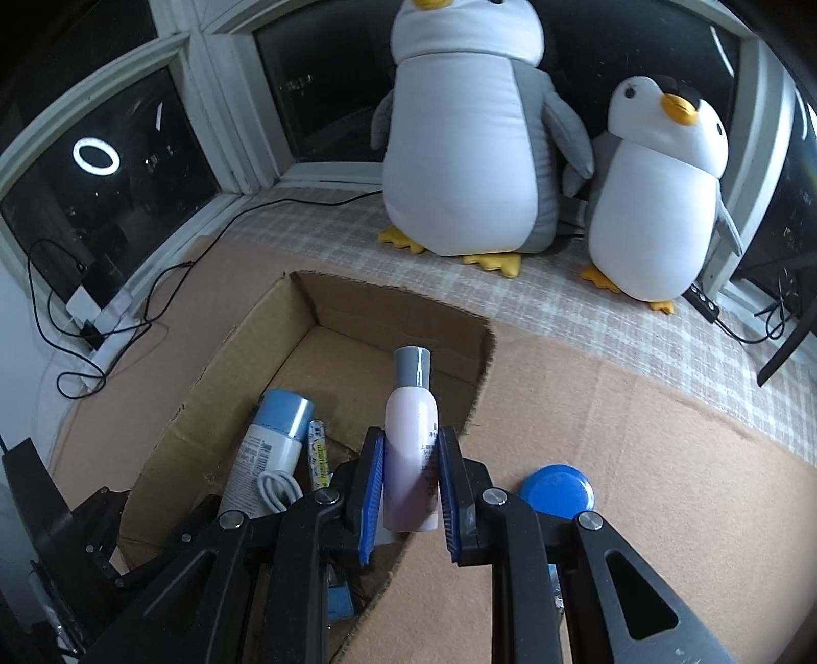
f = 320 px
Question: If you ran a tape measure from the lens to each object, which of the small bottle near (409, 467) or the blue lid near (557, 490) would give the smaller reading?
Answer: the small bottle

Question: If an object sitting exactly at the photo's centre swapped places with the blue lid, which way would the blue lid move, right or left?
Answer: left

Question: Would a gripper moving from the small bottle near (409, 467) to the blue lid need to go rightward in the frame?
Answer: yes

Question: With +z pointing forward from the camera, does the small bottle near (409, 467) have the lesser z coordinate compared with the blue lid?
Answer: yes

